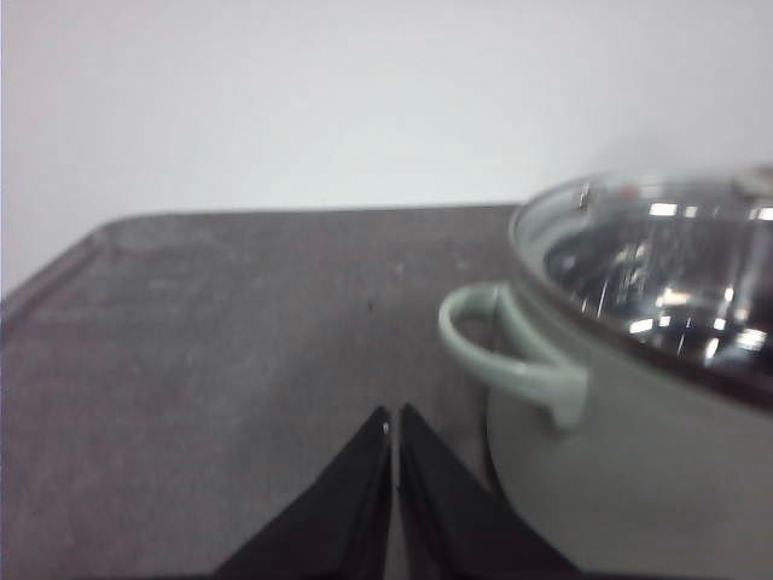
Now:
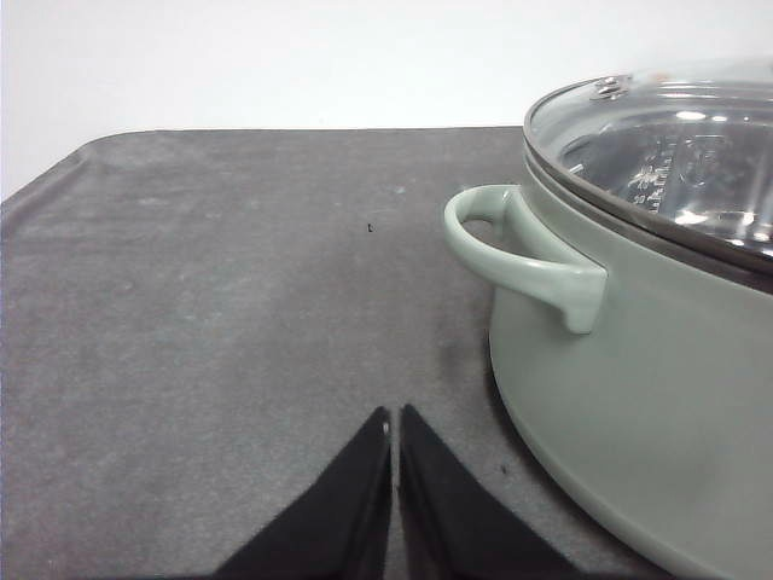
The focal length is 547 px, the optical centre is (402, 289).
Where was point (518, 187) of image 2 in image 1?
[507, 285]
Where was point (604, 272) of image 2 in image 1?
[584, 375]
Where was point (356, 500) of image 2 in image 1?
on the gripper
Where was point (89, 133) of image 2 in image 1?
[100, 216]
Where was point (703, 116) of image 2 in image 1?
[676, 214]
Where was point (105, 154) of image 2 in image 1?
[116, 237]
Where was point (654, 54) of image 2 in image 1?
[635, 138]
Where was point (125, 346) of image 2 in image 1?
[133, 431]
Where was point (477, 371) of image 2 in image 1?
[477, 450]
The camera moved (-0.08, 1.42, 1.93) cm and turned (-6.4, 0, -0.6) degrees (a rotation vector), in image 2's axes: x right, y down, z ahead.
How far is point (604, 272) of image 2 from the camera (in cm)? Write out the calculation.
Same point in image 1: (584, 375)
Lens distortion: small
With the camera's turn undone = (584, 375) rotated by (6.4, 0, 0.6) degrees = (581, 315)
Shift in y = 315 − 272 = 43 px
Pixels from centre = 315 − 289 = 26 px
Depth = (focal length × move down − pixels from centre × move ahead) ÷ shift = (547 × 1.42 − 26 × 1.93) ÷ 43 = (776.74 − 50.18) ÷ 43 = 726.56 ÷ 43 = 16.9 cm
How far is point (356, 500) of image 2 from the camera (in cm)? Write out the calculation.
Same point in image 1: it moves with the camera, so can't triangulate
Depth by eye ≈ 8.5 cm
